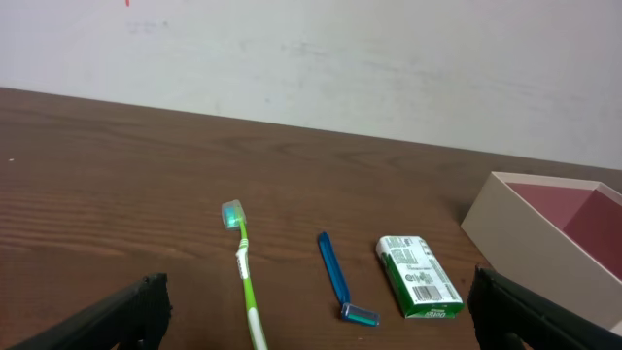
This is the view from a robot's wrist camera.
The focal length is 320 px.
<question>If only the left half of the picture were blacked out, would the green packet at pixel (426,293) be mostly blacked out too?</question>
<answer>No.</answer>
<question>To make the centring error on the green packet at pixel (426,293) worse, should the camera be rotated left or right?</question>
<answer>Left.</answer>
